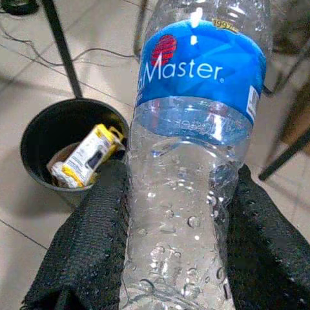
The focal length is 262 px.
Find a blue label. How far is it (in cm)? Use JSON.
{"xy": [201, 74], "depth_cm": 7.9}
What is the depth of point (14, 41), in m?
1.085
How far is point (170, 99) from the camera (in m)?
0.082
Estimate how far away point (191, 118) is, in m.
0.080
